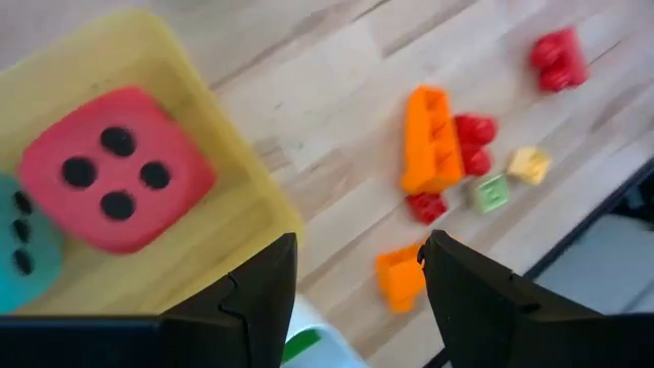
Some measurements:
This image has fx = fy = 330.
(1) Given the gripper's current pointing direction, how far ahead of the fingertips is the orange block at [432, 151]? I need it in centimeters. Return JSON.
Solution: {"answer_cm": 18.3}
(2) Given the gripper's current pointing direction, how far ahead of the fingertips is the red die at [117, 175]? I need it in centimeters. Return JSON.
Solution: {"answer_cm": 7.5}
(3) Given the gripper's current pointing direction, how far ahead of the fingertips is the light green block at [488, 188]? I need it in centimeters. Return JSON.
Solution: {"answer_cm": 23.4}
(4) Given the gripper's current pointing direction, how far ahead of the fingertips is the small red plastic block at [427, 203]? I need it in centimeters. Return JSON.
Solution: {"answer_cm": 20.6}
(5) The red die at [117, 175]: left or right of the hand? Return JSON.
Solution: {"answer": "left"}
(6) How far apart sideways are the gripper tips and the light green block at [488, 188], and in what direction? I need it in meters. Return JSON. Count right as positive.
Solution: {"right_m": 0.159}
